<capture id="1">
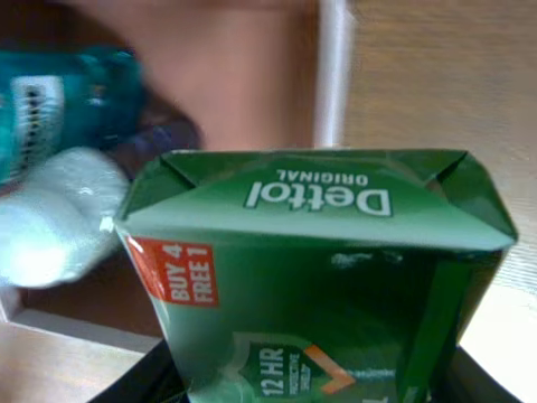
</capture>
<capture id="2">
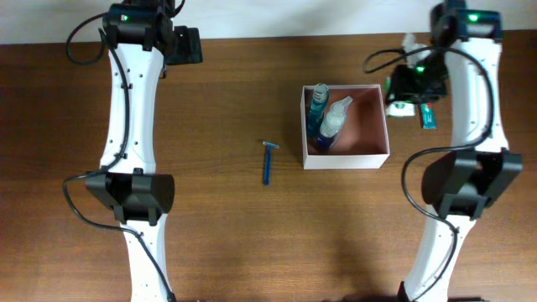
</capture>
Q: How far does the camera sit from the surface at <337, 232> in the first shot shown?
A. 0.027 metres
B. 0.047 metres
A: B
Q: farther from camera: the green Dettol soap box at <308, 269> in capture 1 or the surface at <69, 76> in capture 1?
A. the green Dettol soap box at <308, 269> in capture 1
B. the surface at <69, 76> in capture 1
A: B
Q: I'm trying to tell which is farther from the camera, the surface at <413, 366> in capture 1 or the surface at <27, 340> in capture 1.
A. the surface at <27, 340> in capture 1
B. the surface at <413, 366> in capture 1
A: A
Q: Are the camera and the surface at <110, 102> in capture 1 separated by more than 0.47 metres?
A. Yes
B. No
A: B
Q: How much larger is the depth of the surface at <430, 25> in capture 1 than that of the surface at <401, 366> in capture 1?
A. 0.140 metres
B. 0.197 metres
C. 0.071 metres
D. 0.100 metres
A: A
